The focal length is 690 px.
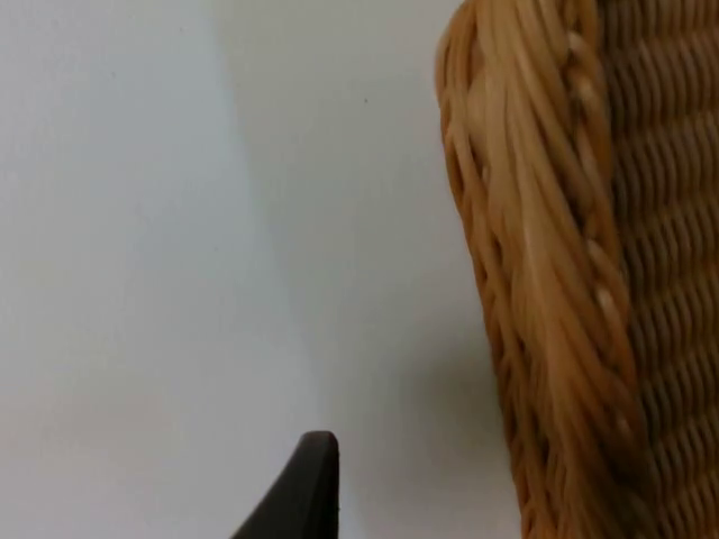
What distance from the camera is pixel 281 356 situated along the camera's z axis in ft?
0.513

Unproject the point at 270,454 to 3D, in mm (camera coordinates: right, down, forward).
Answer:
(-21, 39, 158)

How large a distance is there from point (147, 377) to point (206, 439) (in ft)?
0.064

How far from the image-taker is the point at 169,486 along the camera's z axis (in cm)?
15.1

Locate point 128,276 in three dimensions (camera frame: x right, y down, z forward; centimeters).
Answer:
(-4.8, -0.1, 14.1)

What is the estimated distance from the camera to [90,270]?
0.138 metres

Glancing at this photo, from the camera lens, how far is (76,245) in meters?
0.136

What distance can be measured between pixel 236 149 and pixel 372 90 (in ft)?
0.107

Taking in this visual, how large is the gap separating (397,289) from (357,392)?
1.01 inches

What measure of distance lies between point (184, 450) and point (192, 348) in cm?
2.3

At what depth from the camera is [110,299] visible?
14.0 cm

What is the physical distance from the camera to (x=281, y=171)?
0.150m

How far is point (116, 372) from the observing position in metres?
0.143

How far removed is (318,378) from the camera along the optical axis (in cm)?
15.8

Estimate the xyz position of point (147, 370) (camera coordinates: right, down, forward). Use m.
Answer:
(-0.045, 0.019, 0.145)

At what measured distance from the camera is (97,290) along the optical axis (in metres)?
0.139

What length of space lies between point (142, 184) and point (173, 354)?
36mm

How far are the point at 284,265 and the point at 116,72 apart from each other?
52 millimetres
